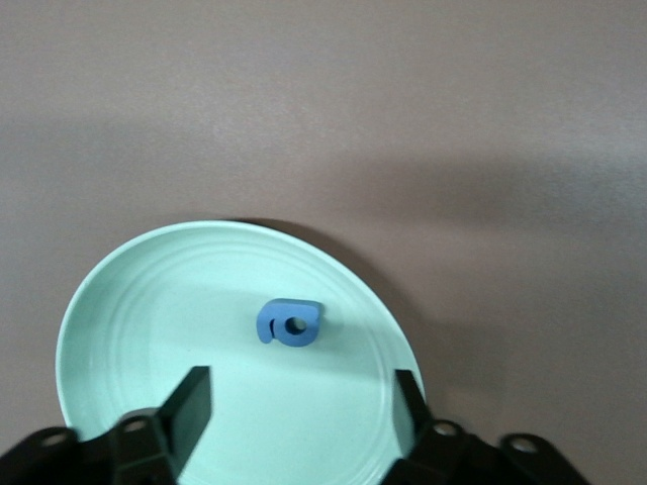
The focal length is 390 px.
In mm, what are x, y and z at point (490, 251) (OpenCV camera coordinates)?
(81, 2, 193)

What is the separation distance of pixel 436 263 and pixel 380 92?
0.287 ft

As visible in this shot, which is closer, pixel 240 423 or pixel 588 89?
pixel 588 89

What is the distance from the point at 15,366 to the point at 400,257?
253mm

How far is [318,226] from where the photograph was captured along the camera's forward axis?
0.202 m

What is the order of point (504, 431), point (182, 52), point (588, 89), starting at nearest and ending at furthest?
point (588, 89)
point (182, 52)
point (504, 431)

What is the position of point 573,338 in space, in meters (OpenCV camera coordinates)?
(0.125, 0.047, 0.197)

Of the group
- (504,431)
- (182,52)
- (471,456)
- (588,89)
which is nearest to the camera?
(471,456)

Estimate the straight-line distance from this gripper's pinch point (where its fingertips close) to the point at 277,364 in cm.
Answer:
5.5

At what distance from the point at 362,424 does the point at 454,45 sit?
19.7 cm

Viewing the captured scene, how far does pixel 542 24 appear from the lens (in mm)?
169

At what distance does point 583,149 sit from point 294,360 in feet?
0.578

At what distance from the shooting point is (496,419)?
0.212 metres

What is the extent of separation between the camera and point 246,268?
0.204 meters

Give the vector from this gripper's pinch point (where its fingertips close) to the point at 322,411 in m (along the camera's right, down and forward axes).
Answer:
(0.008, 0.030, 0.054)

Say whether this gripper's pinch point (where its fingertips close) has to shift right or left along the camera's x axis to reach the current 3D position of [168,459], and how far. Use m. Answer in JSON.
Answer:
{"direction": "left", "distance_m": 0.026}

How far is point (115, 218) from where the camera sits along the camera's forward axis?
8.55 inches

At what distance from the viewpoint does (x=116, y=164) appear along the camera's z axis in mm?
210

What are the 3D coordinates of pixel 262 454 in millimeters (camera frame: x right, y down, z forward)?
(-38, 123, 230)

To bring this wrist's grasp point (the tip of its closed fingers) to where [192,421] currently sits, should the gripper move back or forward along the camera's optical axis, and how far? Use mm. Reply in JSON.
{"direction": "back", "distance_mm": 26}

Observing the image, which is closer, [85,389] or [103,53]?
[103,53]

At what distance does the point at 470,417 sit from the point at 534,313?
0.222 ft

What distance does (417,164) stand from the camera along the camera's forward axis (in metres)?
0.189

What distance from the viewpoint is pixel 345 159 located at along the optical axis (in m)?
0.193

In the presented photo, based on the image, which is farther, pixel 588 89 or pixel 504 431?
pixel 504 431

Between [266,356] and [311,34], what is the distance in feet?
0.544

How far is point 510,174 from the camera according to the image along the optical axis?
0.184 metres
